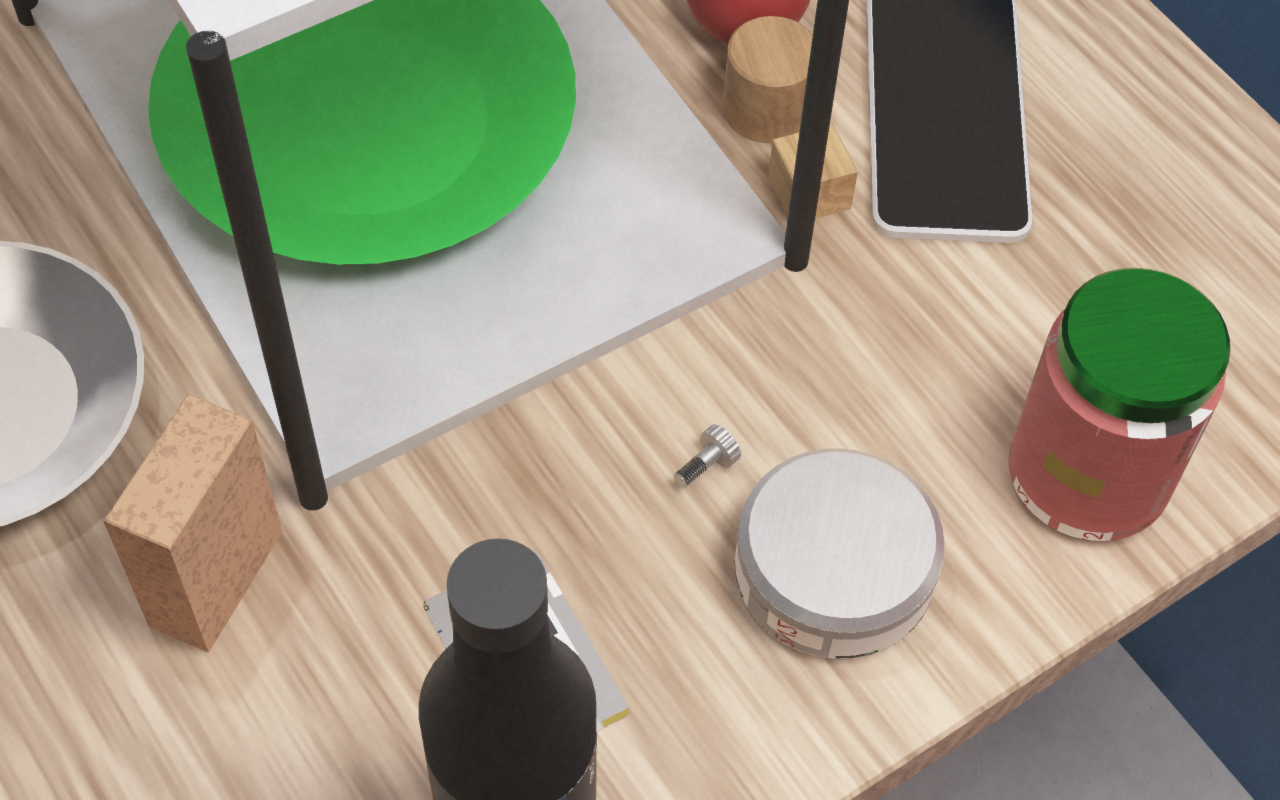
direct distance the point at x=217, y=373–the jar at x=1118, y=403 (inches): 15.5
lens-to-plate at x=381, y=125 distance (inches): 38.6
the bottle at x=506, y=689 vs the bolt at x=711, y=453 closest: bottle
